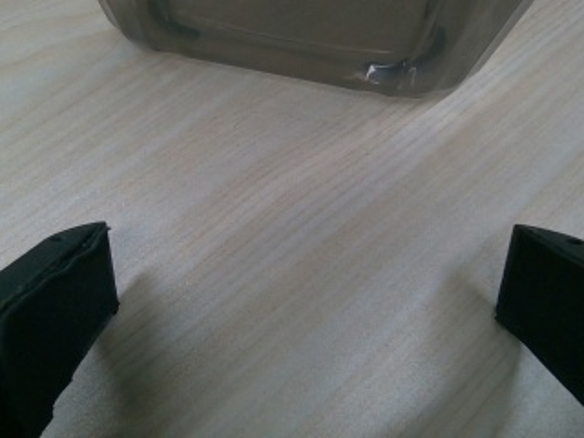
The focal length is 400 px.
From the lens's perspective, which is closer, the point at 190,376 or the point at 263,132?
the point at 190,376

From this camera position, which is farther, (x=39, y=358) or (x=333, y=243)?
(x=333, y=243)

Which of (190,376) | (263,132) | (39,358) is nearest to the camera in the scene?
(39,358)

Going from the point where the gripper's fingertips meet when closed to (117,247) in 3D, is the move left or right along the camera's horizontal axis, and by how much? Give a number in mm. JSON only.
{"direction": "left", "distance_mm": 51}

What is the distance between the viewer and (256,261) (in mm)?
106

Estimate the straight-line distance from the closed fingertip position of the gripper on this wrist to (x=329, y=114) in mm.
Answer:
45

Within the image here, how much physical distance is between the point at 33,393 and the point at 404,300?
3.27 inches

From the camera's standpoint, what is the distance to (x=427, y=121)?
0.426 feet

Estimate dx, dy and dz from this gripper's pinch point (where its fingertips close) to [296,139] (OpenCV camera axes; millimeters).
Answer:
(-2, -32, 10)

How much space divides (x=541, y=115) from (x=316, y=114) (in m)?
0.074

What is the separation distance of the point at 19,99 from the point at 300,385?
0.124 m

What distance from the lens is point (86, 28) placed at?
139mm

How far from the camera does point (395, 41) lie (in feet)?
0.467

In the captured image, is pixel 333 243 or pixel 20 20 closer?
pixel 333 243

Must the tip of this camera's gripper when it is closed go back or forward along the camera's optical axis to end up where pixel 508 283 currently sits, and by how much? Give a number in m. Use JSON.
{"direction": "back", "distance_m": 0.026}

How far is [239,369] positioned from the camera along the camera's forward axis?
0.094m

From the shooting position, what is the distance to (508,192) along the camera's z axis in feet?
0.395

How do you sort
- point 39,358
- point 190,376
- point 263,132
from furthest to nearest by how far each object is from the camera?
1. point 263,132
2. point 190,376
3. point 39,358

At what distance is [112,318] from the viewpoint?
9.7 centimetres

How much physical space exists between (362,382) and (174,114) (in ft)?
0.312

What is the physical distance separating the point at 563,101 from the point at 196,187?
0.405 ft

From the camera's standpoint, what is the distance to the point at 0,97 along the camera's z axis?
12.3 cm

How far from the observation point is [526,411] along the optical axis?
9.6 centimetres

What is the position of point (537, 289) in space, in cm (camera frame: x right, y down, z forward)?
(4.9, 1.4, 8.1)

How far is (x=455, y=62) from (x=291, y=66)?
57mm

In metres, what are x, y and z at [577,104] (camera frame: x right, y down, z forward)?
(0.094, -0.038, 0.136)

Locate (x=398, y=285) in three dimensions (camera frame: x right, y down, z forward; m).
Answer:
(0.028, 0.018, 0.106)
